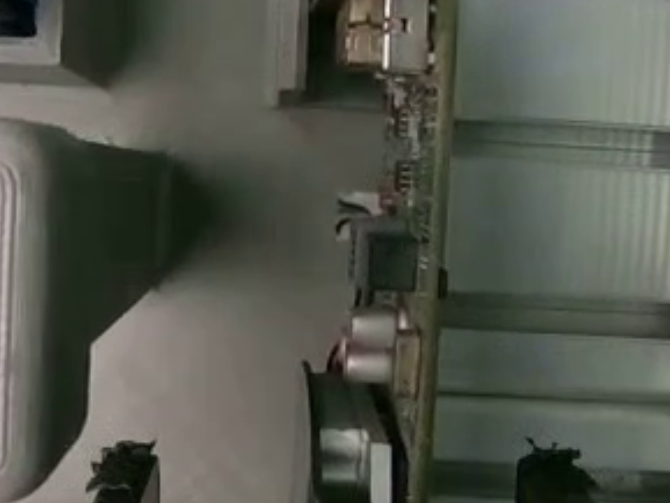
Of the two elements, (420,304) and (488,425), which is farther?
(488,425)

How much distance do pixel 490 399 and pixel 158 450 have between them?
0.08 meters

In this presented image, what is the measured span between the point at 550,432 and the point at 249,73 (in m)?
0.11

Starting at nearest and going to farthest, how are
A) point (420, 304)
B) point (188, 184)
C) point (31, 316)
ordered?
point (31, 316)
point (420, 304)
point (188, 184)

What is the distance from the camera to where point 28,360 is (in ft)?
0.21

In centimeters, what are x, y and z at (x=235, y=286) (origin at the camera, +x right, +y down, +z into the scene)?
(-2.3, 0.8, 20.7)

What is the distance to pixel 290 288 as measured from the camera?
0.682 feet

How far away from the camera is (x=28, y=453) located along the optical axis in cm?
6.7

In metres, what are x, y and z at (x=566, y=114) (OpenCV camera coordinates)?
(0.053, -0.032, 0.211)

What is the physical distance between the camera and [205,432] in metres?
0.21

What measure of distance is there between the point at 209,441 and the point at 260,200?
56 mm

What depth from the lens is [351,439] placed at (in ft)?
0.45

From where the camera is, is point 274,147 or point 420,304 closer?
point 420,304

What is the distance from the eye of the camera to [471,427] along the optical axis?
219 millimetres

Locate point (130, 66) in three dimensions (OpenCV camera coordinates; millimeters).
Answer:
(-46, -42, 201)

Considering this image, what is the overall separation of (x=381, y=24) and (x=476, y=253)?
0.315 feet

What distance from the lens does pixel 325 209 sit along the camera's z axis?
0.678 feet

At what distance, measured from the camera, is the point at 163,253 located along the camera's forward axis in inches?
7.97

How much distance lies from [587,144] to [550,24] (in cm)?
2.9

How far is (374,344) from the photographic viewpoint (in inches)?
5.41

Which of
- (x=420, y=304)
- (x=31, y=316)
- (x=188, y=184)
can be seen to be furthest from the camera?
(x=188, y=184)

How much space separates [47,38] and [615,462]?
0.520 feet

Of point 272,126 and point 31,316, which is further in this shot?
point 272,126
